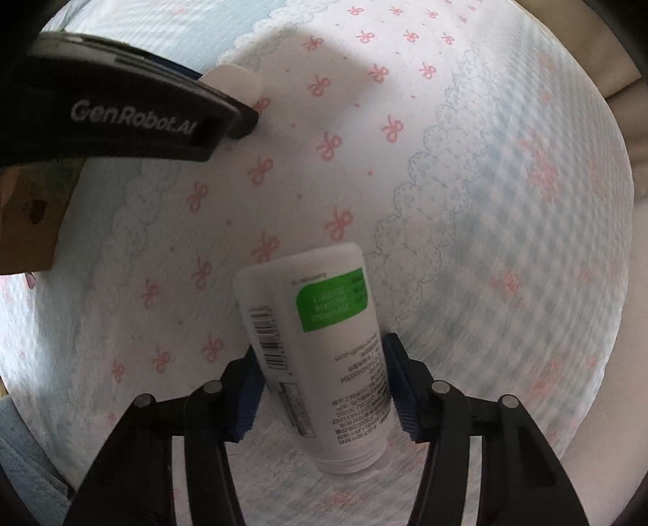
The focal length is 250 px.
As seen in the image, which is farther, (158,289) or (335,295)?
(158,289)

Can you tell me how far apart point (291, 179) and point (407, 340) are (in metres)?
0.091

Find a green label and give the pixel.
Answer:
(333, 301)

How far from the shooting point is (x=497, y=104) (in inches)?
4.11

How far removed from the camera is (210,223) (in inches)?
4.20

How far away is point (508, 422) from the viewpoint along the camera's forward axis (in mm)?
51

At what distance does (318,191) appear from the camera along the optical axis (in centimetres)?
10.7

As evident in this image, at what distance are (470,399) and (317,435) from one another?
0.190 ft

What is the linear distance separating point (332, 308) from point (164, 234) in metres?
0.094

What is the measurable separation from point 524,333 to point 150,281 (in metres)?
0.213

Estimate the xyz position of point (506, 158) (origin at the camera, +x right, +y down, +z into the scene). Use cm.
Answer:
(11.0, -7.1, 10.6)

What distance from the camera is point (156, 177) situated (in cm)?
10.4

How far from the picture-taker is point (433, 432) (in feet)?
0.199

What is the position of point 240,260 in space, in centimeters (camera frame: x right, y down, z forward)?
(-3.8, -0.7, 10.8)

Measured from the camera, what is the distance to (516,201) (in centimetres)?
10.7

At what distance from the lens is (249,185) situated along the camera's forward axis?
10.6 centimetres

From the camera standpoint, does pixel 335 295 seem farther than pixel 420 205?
No

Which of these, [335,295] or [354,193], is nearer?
[335,295]
